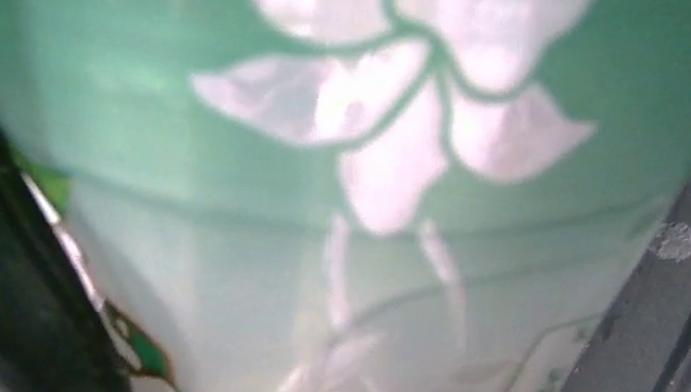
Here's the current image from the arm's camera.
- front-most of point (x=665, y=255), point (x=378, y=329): point (x=378, y=329)
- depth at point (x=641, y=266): 257 millimeters
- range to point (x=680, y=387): 256 millimeters
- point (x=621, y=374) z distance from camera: 266 millimeters
